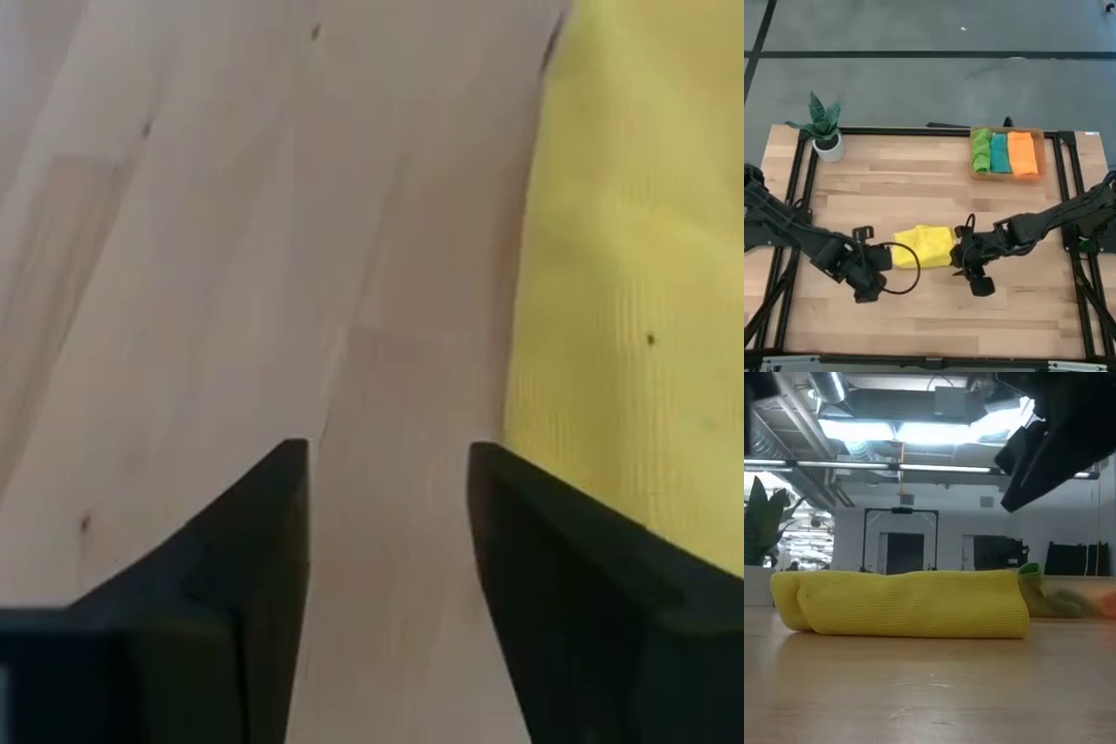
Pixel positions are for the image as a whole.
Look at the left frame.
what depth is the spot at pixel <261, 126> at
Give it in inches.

10

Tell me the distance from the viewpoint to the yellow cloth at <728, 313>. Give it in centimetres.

18

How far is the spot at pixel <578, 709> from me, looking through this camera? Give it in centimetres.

7

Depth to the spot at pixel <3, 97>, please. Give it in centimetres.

26

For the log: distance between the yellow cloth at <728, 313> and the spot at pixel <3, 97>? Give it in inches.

10

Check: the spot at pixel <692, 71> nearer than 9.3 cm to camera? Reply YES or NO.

NO.

